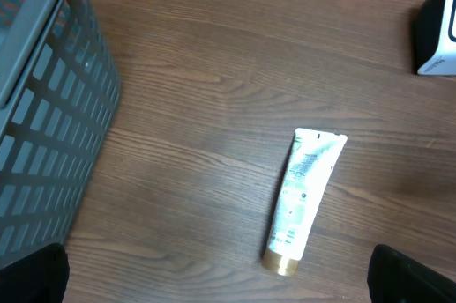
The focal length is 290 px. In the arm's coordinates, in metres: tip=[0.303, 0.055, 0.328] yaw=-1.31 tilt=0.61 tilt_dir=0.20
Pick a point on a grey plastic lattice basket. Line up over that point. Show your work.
Grey plastic lattice basket: at (26, 77)
Spot straight below the gripper: (203, 216)
Offset right in the picture ≈ -0.123 m
Offset up in the picture ≈ 0.100 m
Picture right, in the arm's axes = (cos(yaw), sin(yaw)) = (cos(-1.31), sin(-1.31)) = (0.258, -0.966)
Picture up, in the arm's axes = (-sin(yaw), cos(yaw)) = (0.966, 0.258)
Move = offset right × picture right + offset up × picture up = -0.123 × (0.258, -0.966) + 0.100 × (0.966, 0.258) = (0.065, 0.145) m
New position = tip + move = (0.303, 0.055) + (0.065, 0.145) = (0.368, 0.200) m
Distance to move = √(0.065² + 0.145²) = 0.159 m
Already lined up (within 0.02 m)? 0.159 ≥ 0.02, so no
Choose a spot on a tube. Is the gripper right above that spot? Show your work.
Tube: at (317, 145)
Spot straight below the gripper: (203, 216)
Offset right in the picture ≈ 0.167 m
Offset up in the picture ≈ 0.107 m
Picture right, in the arm's axes = (cos(yaw), sin(yaw)) = (cos(-1.31), sin(-1.31)) = (0.258, -0.966)
Picture up, in the arm's axes = (-sin(yaw), cos(yaw)) = (0.966, 0.258)
Move = offset right × picture right + offset up × picture up = 0.167 × (0.258, -0.966) + 0.107 × (0.966, 0.258) = (0.146, -0.134) m
New position = tip + move = (0.303, 0.055) + (0.146, -0.134) = (0.449, -0.079) m
Distance to move = √(0.146² + (-0.134)²) = 0.198 m
Lined up (within 0.02 m)? 0.198 ≥ 0.02, so no
